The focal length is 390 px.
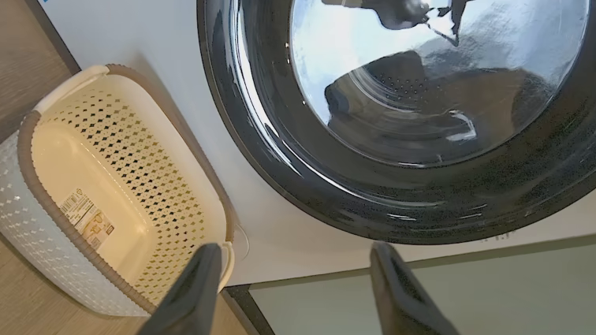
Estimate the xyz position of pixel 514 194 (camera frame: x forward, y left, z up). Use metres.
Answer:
(0.418, -0.236, -0.030)

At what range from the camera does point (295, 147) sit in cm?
49.4

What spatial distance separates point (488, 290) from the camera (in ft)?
1.829

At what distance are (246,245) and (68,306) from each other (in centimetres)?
26.6

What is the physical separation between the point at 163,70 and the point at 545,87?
0.447 meters

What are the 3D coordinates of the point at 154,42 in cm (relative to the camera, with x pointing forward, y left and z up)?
(50.0, 18.3, 15.7)

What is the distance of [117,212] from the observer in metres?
0.599

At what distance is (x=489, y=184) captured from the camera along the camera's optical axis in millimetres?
436

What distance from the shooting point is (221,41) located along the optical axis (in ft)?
1.418

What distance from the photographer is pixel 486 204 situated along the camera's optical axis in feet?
1.425

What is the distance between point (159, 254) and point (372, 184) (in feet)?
1.120

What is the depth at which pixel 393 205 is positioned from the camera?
0.479 m

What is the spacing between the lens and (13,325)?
17.47 inches

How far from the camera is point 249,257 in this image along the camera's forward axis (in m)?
0.641

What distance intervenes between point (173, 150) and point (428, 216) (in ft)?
1.176

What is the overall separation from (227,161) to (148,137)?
0.116 metres

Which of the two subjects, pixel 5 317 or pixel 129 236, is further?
pixel 129 236

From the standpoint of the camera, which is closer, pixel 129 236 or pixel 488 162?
pixel 488 162

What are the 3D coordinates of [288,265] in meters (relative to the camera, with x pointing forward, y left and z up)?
(0.629, 0.015, -0.163)

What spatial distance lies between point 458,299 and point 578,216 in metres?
0.208

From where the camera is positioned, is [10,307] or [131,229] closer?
[10,307]
